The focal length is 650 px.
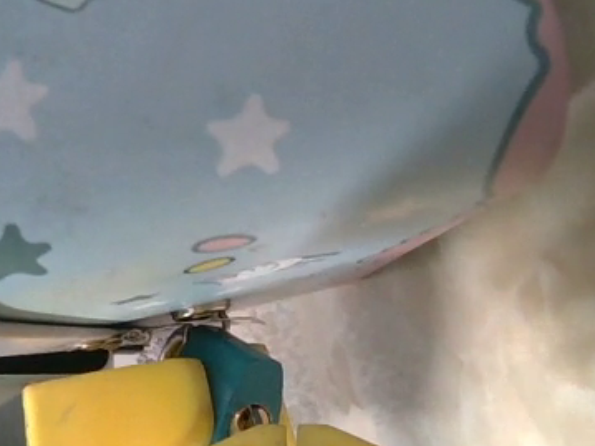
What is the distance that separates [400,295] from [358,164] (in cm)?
11.3

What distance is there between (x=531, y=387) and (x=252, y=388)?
5.2 centimetres

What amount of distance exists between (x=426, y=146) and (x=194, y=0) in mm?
29

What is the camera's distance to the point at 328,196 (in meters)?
0.072

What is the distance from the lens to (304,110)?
6.5 centimetres

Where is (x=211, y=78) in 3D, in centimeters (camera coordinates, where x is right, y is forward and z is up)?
(-0.8, 6.3, 1.4)

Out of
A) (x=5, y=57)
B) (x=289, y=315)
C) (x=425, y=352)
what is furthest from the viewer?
(x=289, y=315)

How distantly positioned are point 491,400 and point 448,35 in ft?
0.311

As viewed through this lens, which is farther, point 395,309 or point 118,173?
point 395,309

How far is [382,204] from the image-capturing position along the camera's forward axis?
0.251 feet

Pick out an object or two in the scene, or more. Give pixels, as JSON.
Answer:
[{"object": "small silvery stud", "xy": [249, 420]}]

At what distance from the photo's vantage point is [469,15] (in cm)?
6.6

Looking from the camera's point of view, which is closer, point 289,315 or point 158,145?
point 158,145

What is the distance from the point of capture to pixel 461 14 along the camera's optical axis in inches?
2.61

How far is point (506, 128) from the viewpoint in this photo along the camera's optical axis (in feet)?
0.238

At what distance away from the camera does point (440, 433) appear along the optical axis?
0.558ft

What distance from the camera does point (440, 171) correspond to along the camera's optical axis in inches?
2.93

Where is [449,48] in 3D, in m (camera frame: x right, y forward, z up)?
(0.016, 0.067, 0.018)
